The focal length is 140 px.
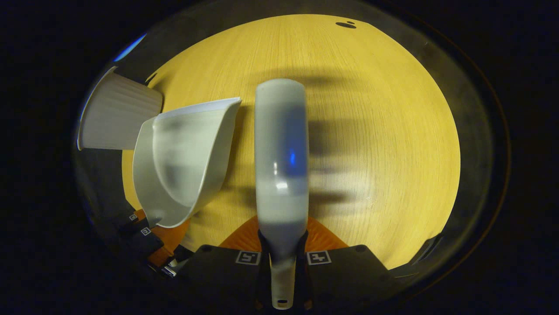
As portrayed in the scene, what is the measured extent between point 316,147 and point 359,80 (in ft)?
0.38

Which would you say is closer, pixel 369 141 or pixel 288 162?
pixel 288 162

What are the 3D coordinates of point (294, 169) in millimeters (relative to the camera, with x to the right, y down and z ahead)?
(8, 6, 83)

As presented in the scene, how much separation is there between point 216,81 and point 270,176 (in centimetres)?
20.8

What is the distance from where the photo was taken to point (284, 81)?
7.8cm

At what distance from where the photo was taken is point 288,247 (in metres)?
0.09

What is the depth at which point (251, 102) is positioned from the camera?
16.1 centimetres

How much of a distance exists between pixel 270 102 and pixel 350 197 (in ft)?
0.44

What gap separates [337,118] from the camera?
0.14 meters

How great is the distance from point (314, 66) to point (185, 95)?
233 millimetres

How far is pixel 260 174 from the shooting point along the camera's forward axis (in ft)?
0.28

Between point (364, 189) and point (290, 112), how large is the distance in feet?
0.40

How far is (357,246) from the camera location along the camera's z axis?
2.53 inches

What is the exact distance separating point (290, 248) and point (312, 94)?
0.18 m

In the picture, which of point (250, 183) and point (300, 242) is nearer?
point (300, 242)

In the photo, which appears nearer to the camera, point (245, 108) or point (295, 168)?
point (295, 168)

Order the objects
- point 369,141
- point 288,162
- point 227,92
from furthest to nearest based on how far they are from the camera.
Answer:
point 227,92 > point 369,141 > point 288,162

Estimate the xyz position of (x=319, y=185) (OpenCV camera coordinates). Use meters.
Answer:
(0.042, 0.029, 0.143)

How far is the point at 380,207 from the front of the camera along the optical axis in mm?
125

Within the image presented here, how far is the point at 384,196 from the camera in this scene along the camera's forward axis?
0.12 metres

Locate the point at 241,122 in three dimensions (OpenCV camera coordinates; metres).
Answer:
(-0.048, -0.054, 0.162)

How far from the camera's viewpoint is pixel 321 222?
0.469 ft

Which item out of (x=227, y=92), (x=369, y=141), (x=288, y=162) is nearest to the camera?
(x=288, y=162)
